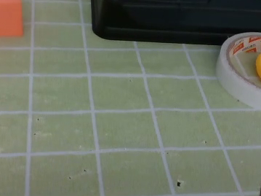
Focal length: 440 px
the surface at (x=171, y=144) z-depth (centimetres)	35.4
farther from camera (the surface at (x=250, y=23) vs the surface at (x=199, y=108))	surface at (x=250, y=23)
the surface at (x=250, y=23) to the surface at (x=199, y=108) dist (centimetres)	12.9
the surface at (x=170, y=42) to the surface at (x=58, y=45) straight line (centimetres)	11.7
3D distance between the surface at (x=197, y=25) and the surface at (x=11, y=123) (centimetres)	21.4
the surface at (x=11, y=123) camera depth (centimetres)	34.8
